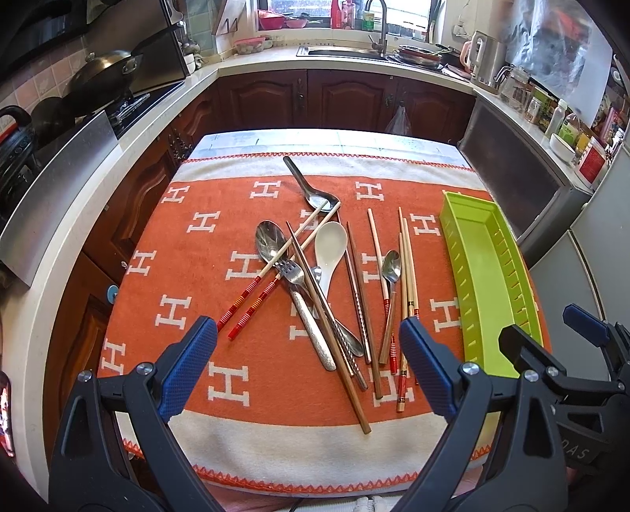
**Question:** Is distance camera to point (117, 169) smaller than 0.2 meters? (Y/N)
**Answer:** N

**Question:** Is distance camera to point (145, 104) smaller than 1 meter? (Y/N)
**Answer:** Y

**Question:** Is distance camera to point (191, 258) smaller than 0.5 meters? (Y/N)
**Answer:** Y

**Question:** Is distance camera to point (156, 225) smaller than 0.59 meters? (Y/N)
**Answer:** Y

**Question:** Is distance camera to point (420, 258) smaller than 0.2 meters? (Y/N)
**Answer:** N

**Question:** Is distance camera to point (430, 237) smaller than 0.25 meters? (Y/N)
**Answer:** N

